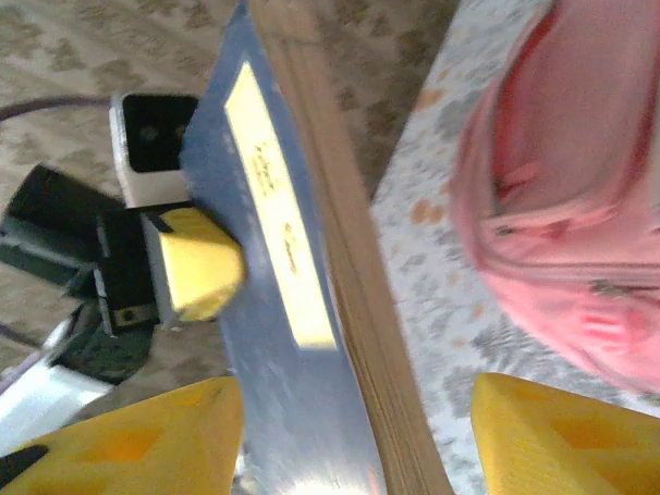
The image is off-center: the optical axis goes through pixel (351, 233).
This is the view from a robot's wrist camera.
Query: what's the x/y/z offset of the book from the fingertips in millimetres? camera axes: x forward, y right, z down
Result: (36, -10, 1)
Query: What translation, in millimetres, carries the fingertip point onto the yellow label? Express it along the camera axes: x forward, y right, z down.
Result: (46, -29, -55)
